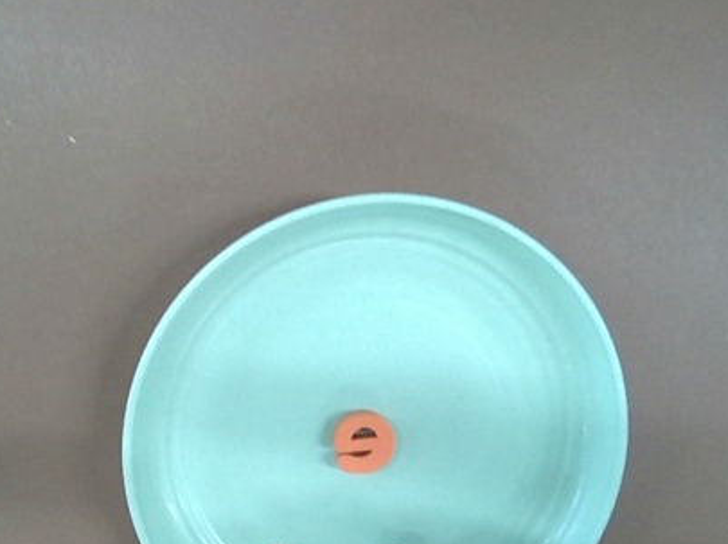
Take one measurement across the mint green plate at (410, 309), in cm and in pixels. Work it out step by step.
Actual size ≈ 19.4 cm
Edges: (150, 342), (618, 483)
Apparent size = √((618 − 150)² + (483 − 342)²) = 489 px
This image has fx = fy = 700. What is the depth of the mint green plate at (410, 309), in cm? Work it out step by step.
Depth = focal length × actual size ÷ apparent size = 700 × 19.4 ÷ 489 = 27.8 cm
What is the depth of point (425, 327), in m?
0.28
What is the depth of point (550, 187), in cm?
28.1
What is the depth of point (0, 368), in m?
0.27
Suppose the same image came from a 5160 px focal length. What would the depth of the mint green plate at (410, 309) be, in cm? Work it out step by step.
Depth = focal length × actual size ÷ apparent size = 5160 × 19.4 ÷ 489 = 204.7 cm
